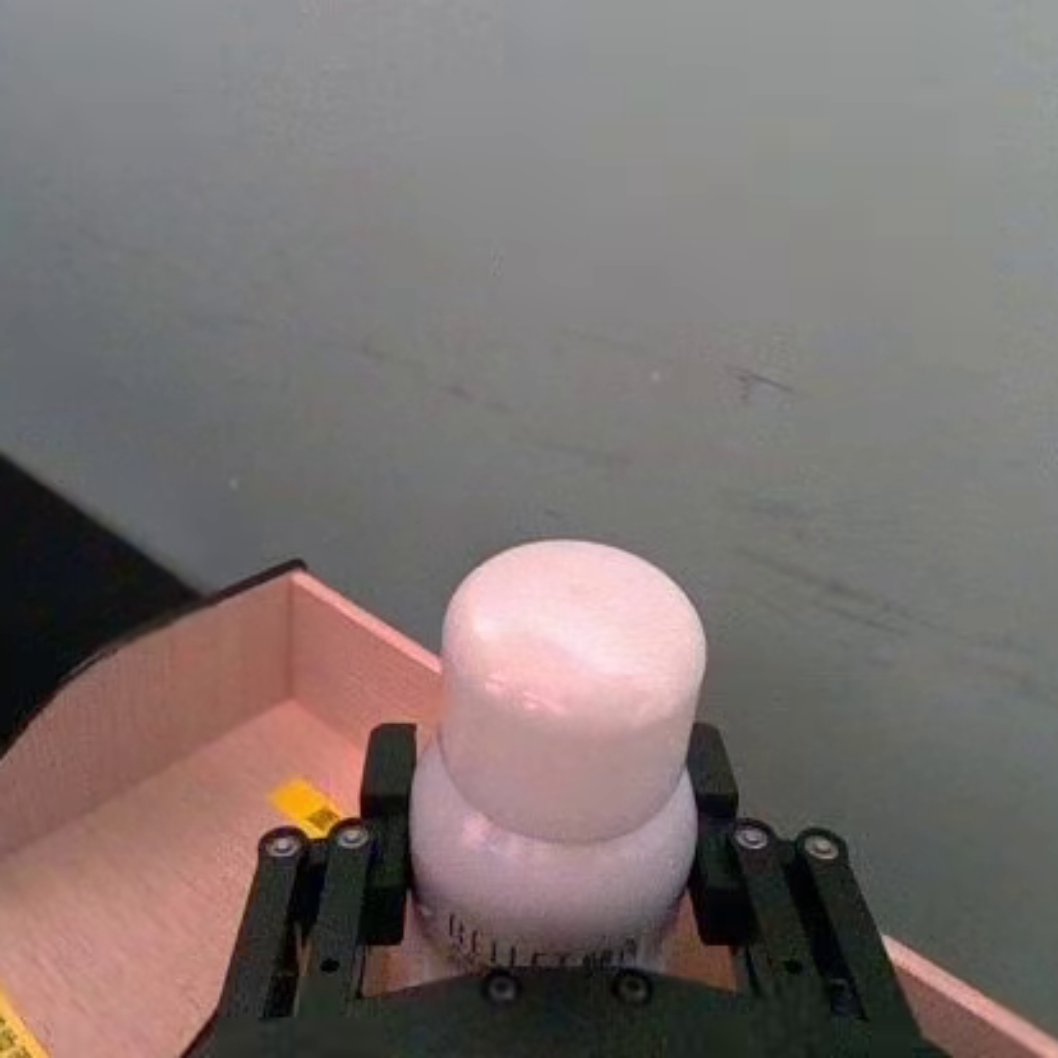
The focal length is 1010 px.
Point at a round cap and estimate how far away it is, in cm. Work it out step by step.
Location: (573, 650)
Edges: (568, 840), (576, 543)
Span in the image = sqrt((576 - 568)**2 + (840 - 543)**2) = 297 px
Real span ~ 3.8 cm
Depth = focal length * real span / span in the image = 1010 * 3.8 / 297 = 12.9 cm
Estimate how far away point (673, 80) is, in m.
0.304
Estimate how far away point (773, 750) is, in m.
0.353
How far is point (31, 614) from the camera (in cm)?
54.3
